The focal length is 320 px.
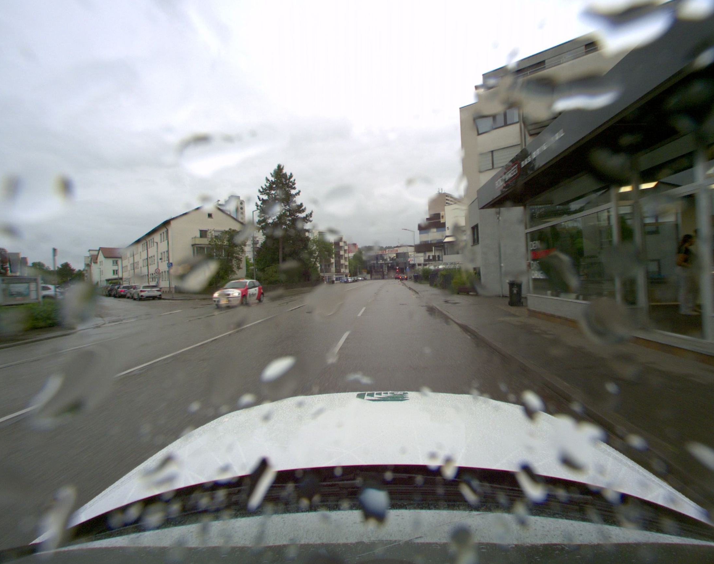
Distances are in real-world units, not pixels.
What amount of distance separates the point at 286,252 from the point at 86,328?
34.3 m

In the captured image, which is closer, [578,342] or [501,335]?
[578,342]

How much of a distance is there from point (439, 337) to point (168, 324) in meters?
9.74

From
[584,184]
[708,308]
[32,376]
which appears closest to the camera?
[708,308]

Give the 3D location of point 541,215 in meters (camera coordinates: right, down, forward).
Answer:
(12.54, -4.48, 20.60)

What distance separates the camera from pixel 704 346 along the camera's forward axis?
3823 mm

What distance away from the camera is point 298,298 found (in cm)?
2171

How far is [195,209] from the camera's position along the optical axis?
42549 millimetres

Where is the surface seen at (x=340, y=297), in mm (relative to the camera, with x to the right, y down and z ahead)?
(-993, 998, 20712)

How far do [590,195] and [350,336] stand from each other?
668 cm

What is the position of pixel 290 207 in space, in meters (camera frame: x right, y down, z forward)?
(-8.87, -10.01, 43.48)

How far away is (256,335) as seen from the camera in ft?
27.4

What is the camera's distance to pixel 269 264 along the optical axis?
4521cm

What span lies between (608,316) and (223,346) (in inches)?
301

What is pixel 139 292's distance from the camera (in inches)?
1156

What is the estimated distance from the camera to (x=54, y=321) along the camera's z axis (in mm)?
13284

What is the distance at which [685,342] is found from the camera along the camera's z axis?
163 inches

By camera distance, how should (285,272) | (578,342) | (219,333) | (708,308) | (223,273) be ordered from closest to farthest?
(708,308) → (578,342) → (219,333) → (223,273) → (285,272)

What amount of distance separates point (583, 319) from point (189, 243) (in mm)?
44593

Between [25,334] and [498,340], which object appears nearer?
[498,340]

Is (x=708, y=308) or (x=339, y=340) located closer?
(x=708, y=308)

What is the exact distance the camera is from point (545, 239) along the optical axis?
793cm

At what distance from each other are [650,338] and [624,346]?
36 cm
